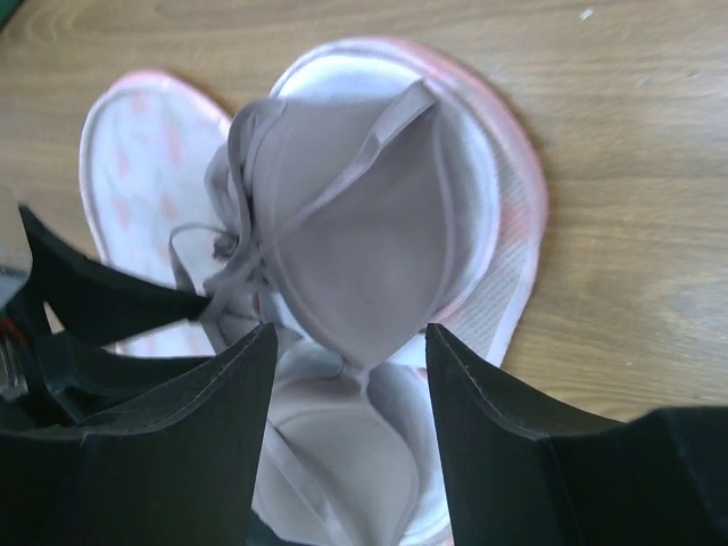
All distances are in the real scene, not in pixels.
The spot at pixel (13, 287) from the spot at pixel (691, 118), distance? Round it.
Looks like 11 in.

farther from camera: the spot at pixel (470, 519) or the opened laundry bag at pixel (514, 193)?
The opened laundry bag at pixel (514, 193) is more distant.

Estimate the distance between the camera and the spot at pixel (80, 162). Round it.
It's about 15 in away.

